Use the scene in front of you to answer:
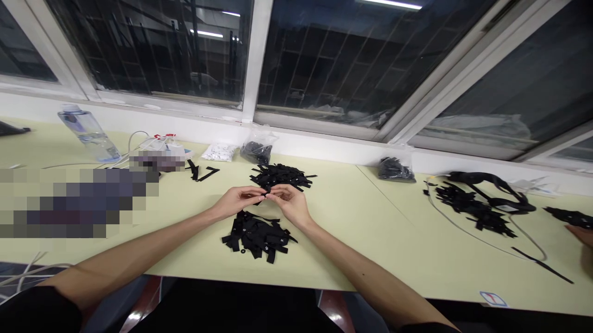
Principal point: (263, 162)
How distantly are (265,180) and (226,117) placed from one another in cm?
42.7

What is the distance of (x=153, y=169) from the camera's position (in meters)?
0.547

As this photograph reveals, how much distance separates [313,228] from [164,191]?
0.404m

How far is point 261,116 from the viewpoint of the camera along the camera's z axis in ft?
2.240

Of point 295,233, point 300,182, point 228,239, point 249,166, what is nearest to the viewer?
point 228,239

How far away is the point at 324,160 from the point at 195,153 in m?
0.612

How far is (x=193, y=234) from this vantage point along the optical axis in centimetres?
29.6

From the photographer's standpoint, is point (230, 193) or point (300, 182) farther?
point (300, 182)

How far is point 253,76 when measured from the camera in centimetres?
52.3

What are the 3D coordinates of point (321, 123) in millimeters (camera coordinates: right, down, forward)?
(279, -251, 695)

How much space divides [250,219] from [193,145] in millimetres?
517

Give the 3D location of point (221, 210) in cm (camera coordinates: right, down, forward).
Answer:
(-9.2, 13.8, 31.8)

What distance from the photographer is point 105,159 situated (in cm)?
48.1

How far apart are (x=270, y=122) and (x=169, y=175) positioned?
0.510m

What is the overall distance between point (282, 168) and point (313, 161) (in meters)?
0.226

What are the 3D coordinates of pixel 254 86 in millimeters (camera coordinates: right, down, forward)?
(-33, -384, 545)

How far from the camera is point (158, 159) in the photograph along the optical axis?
54.7 cm

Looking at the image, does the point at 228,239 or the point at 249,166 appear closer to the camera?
the point at 228,239

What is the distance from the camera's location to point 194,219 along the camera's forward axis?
0.303 m

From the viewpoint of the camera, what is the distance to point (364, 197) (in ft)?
1.689

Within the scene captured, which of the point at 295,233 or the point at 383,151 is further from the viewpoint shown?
the point at 383,151

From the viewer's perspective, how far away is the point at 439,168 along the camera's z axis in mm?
728

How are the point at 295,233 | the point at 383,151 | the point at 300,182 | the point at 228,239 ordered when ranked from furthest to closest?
the point at 383,151 → the point at 300,182 → the point at 295,233 → the point at 228,239
